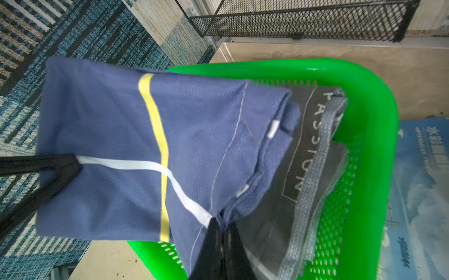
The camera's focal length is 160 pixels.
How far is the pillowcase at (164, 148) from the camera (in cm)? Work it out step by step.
True size ≈ 14.3 cm
Opposite edges: (153, 240), (175, 72)
Apparent size = sqrt((175 - 153)^2 + (240 - 72)^2) = 169 px
Distance = focal length * true size / apparent size = 160 * 14.3 / 169 = 13.5 cm
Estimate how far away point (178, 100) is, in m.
0.11
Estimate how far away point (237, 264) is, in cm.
6.1
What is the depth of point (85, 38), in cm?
29.7
